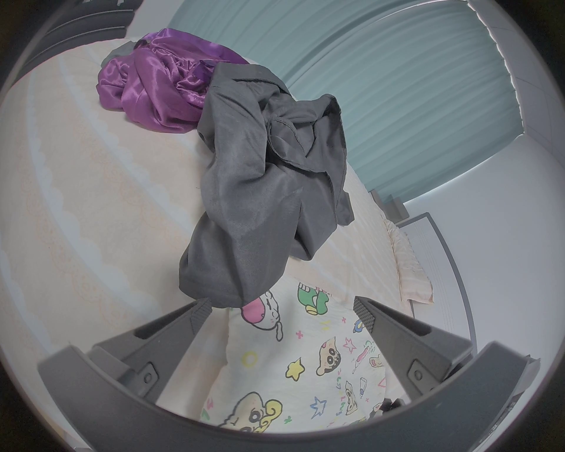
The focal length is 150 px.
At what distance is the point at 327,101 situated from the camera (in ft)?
0.730

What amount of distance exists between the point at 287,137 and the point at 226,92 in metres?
0.083

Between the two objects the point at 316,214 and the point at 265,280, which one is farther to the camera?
the point at 316,214

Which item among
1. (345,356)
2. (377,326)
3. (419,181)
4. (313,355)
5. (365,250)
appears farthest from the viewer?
(419,181)

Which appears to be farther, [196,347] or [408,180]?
[408,180]

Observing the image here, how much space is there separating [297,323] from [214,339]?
0.245ft

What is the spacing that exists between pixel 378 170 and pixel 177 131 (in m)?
1.731

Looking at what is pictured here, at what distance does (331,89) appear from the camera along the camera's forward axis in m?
0.961

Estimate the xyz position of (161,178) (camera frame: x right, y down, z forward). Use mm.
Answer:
(-118, -47, 122)

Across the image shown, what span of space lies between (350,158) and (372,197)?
0.536 m

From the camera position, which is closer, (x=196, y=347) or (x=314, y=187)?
(x=196, y=347)

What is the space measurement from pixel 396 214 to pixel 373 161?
0.643m

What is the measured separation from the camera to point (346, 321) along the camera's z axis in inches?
7.20

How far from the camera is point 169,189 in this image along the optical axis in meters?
0.125

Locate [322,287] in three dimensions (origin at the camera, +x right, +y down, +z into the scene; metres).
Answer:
(0.064, 0.096, 0.226)

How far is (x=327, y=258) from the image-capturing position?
0.888 ft

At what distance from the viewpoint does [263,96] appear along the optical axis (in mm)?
165

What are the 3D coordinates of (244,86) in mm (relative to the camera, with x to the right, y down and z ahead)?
(-32, -120, 101)

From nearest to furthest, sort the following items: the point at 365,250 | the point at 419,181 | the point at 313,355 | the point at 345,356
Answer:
the point at 313,355 < the point at 345,356 < the point at 365,250 < the point at 419,181

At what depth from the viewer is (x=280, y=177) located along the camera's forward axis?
123 mm

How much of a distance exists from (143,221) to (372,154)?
1.685 metres

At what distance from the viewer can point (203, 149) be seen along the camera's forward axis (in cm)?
17.1

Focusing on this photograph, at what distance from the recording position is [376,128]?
1.088m
